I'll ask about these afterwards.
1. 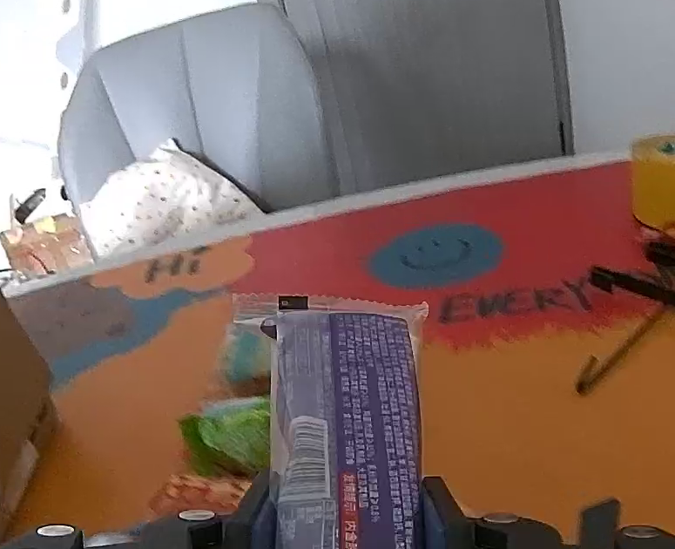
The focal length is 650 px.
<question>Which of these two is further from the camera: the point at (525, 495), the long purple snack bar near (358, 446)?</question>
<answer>the point at (525, 495)</answer>
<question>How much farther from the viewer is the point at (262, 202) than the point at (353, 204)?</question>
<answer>Something like 20.7 inches.</answer>
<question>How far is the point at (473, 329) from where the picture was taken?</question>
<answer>It's roughly 14.3 inches from the lens.</answer>
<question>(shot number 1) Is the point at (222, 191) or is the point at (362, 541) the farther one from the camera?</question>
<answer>My answer is the point at (222, 191).</answer>
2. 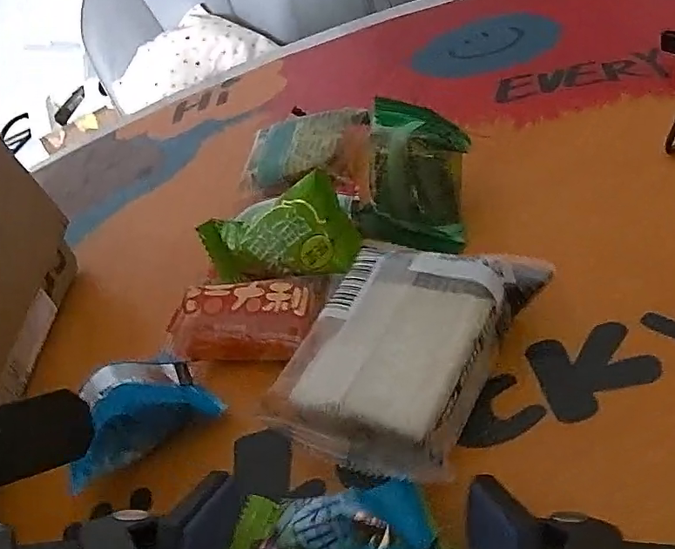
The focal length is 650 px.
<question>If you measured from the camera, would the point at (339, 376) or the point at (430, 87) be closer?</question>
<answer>The nearer one is the point at (339, 376).</answer>
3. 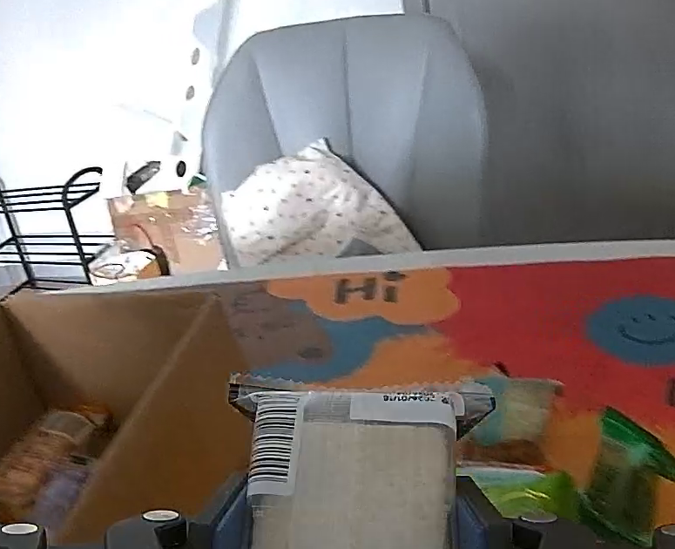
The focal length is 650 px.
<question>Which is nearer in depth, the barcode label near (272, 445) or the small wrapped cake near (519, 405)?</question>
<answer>The barcode label is the nearer one.</answer>
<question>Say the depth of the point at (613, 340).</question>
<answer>That's 15.9 inches.</answer>
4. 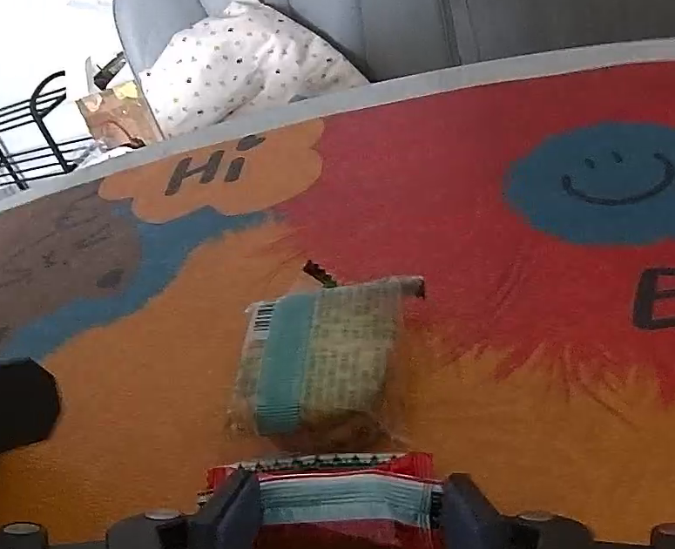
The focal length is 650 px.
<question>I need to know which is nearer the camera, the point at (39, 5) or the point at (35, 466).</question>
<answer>the point at (35, 466)</answer>
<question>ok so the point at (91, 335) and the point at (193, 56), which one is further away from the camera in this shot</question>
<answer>The point at (193, 56) lies farther out.</answer>
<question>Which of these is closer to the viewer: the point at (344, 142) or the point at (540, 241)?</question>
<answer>The point at (540, 241) is the nearer one.</answer>
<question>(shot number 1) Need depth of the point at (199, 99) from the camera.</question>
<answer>Estimated at 42.5 inches.</answer>
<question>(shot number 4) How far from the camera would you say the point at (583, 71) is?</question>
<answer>Approximately 12.7 inches.</answer>
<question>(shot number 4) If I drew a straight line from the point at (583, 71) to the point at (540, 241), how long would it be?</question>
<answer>They're about 5.8 inches apart.</answer>
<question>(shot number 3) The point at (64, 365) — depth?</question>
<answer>Roughly 14.3 inches from the viewpoint.</answer>
